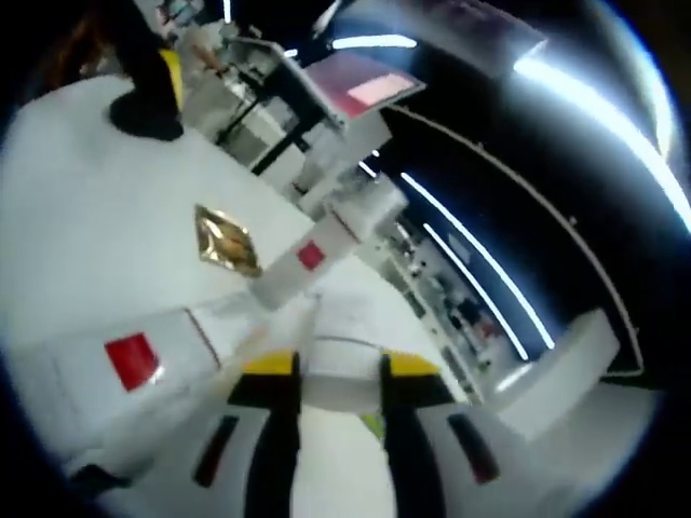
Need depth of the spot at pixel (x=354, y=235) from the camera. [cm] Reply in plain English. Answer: It's roughly 14.7 cm from the lens.
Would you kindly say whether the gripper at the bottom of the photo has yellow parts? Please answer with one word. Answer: Yes
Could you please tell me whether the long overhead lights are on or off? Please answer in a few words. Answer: Switched on
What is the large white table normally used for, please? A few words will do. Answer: Holding items to work on
